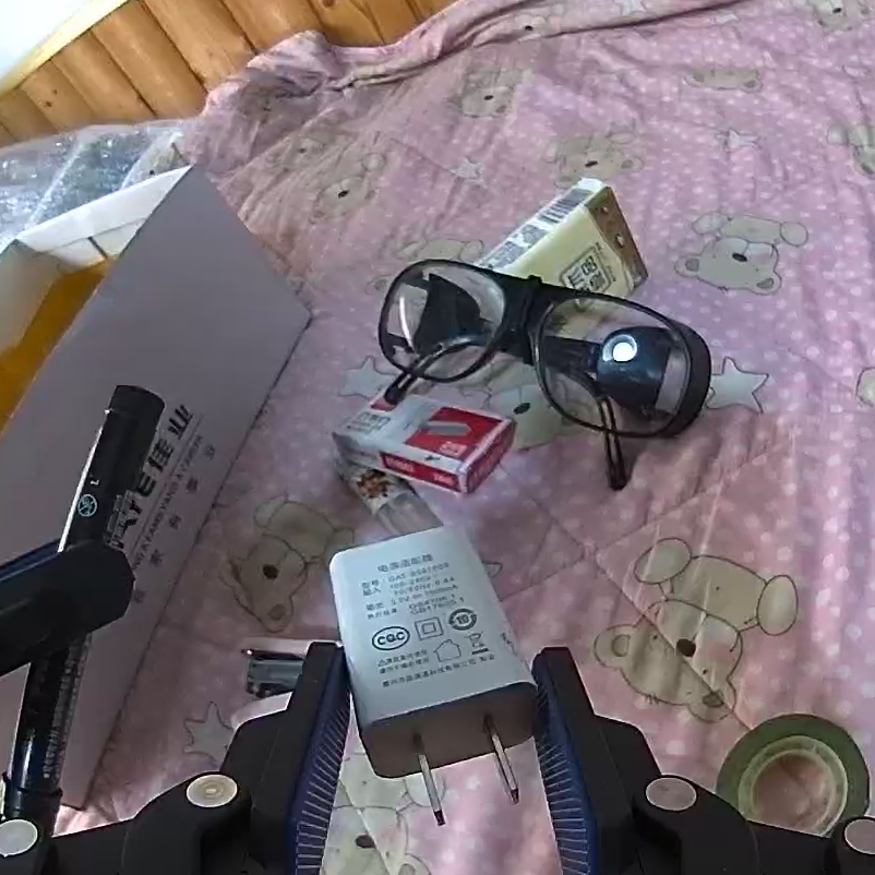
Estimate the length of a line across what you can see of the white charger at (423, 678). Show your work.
True span ~ 2.9 cm
Edges: (353, 696), (519, 655)
Apparent span = sqrt((519 - 353)**2 + (696 - 655)**2) = 171 px
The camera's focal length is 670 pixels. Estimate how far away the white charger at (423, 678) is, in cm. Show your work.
Distance = focal length * true span / apparent span = 670 * 2.9 / 171 = 11.4 cm
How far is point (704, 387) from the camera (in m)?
0.243
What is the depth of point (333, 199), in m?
0.445
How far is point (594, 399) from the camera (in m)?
0.273
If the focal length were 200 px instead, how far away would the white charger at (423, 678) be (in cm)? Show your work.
Distance = focal length * true span / apparent span = 200 * 2.9 / 171 = 3.4 cm
